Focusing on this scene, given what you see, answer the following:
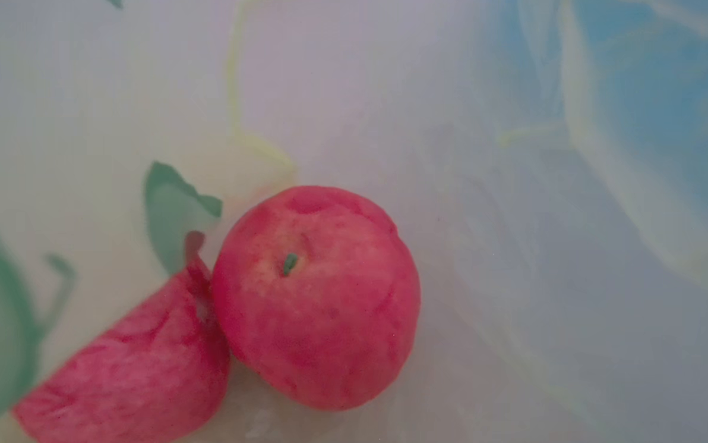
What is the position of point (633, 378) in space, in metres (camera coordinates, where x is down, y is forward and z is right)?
(0.062, 0.177, 0.116)

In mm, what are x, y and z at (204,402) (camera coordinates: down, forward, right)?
(60, 134, -54)

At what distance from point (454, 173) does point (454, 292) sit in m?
0.064

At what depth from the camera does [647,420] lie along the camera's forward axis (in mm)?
169

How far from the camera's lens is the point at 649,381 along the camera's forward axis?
0.177m

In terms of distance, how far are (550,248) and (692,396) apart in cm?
7.6

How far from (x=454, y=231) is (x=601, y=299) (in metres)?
0.071

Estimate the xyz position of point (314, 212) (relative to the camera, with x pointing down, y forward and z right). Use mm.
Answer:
(-2, 139, -14)

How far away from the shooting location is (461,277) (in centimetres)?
19.1

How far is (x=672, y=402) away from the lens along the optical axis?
0.570ft

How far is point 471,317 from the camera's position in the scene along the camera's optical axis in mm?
181

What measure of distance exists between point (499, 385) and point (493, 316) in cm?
2.8

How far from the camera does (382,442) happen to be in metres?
0.151

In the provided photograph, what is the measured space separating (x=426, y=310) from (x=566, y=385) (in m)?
0.062

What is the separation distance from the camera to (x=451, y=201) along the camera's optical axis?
21.1 cm

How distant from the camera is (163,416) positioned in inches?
4.90

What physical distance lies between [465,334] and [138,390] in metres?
0.131

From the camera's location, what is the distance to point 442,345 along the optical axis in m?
0.174
